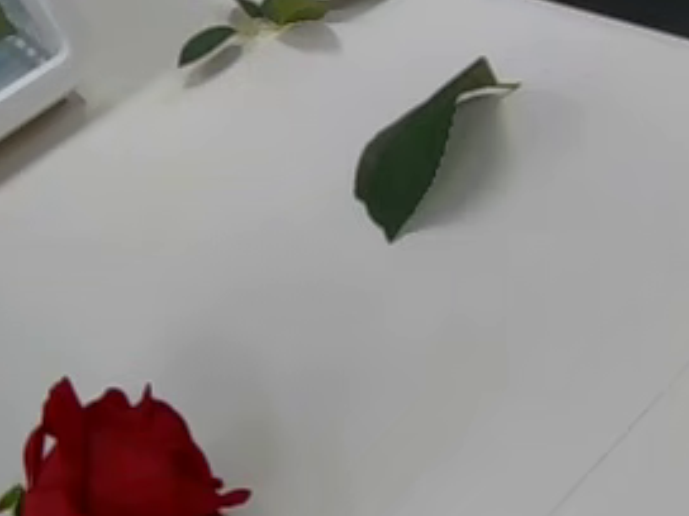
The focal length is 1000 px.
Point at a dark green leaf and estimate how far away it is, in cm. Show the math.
Location: (396, 170)
Opposite edges: (367, 209), (485, 60)
Span in the image = √((485 - 367)² + (209 - 60)²) = 190 px
True span ≈ 9.1 cm
Distance from the camera = focal length × true span / span in the image = 1000 × 9.1 / 190 = 47.9 cm
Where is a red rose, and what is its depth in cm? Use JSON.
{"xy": [122, 491], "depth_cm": 32.4}
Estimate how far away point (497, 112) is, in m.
0.504
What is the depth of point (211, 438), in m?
0.407
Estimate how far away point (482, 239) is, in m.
0.441
